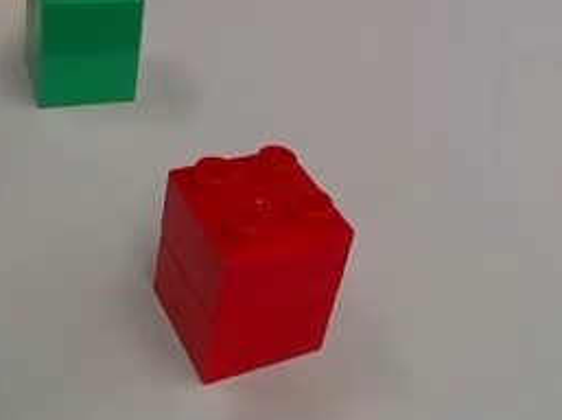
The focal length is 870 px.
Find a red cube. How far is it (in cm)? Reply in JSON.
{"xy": [254, 259], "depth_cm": 17.6}
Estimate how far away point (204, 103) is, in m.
0.282
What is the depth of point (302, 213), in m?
0.186
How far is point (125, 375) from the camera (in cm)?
18.9
